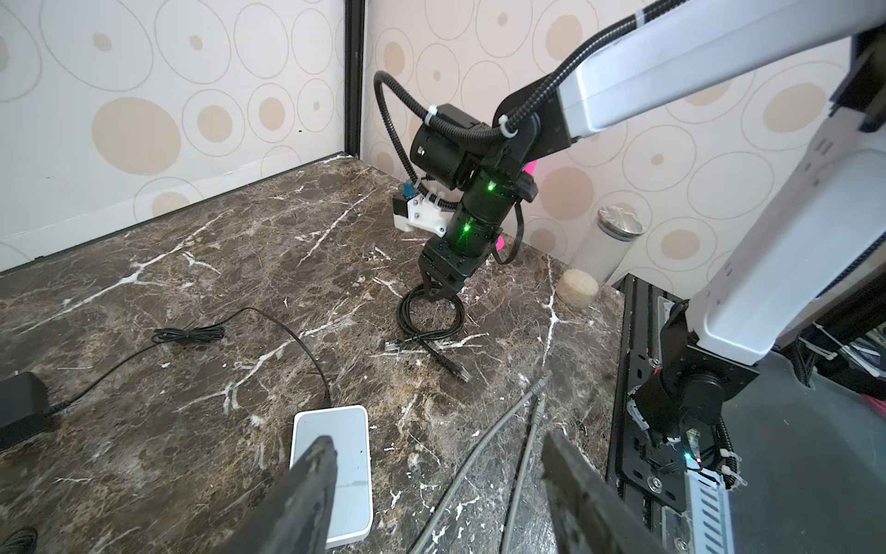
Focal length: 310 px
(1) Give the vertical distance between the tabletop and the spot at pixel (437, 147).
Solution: about 8.5 in
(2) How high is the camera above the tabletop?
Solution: about 13.4 in
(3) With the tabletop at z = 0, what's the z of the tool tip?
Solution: about 9.5 in
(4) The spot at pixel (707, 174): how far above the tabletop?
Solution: about 8.1 in
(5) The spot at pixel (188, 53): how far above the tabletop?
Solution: about 7.6 in
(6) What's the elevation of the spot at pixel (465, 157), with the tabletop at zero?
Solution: about 8.5 in
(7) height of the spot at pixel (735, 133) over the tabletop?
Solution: about 10.6 in
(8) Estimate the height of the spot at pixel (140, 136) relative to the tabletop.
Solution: about 3.8 in
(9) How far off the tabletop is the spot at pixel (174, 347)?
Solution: about 0.0 in
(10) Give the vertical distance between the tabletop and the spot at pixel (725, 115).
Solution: about 11.2 in
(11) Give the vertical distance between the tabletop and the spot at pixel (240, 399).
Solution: about 0.0 in
